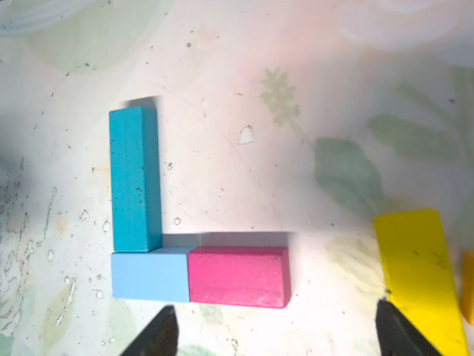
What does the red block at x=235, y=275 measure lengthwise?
Around 6.1 cm.
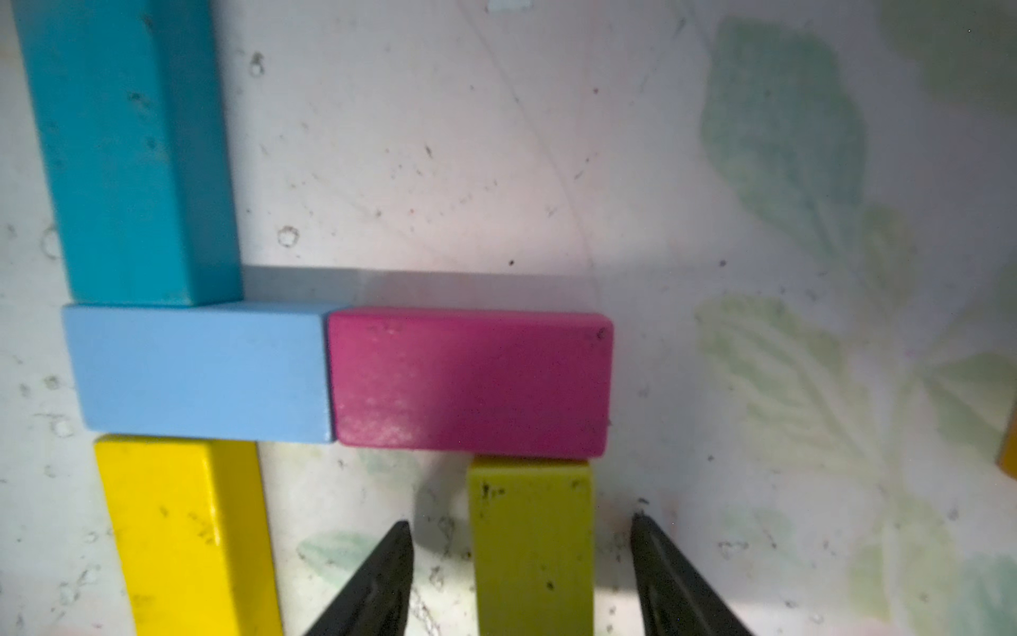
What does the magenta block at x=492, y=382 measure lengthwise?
Around 5.9 cm.
